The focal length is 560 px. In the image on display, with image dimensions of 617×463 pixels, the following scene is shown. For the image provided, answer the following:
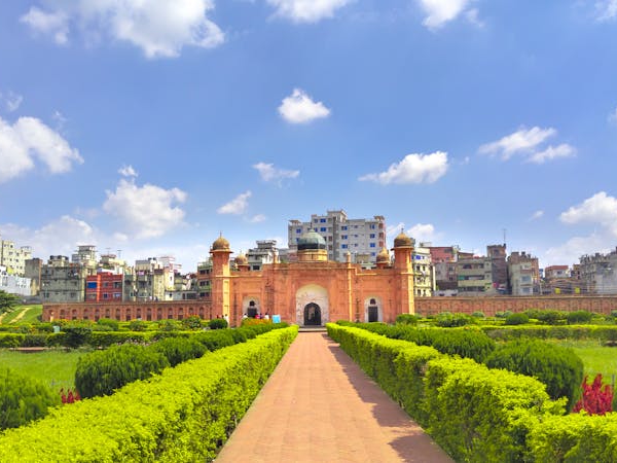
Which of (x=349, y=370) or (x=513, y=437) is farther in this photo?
(x=349, y=370)

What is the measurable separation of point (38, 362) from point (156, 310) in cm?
3476

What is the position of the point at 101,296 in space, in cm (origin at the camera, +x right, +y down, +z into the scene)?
(-2686, 849, 7147)

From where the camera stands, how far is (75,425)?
468cm

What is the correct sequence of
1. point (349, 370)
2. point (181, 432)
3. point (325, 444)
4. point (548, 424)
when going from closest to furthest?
1. point (548, 424)
2. point (181, 432)
3. point (325, 444)
4. point (349, 370)

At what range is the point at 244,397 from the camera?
10.3 m

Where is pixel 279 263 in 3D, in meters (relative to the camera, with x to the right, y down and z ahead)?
(-2.58, 2.84, 48.78)

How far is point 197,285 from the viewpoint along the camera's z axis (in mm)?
73813

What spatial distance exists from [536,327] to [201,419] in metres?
26.0

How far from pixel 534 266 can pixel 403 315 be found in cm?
4257

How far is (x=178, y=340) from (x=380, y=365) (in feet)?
16.1

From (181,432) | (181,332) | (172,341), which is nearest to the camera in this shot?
(181,432)

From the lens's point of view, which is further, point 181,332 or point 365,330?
point 181,332

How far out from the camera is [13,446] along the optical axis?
3.98 m

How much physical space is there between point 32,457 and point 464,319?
36.8m

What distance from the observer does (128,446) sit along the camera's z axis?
14.0 feet

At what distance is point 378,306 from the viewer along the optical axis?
162 feet

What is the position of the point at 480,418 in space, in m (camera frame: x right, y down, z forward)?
(1.86, 2.02, 6.17)

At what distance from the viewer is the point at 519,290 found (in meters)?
74.4

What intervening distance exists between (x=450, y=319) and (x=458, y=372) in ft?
103

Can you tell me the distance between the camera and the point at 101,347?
2770 centimetres

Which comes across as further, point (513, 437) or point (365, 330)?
point (365, 330)

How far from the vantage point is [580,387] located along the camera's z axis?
8603 mm
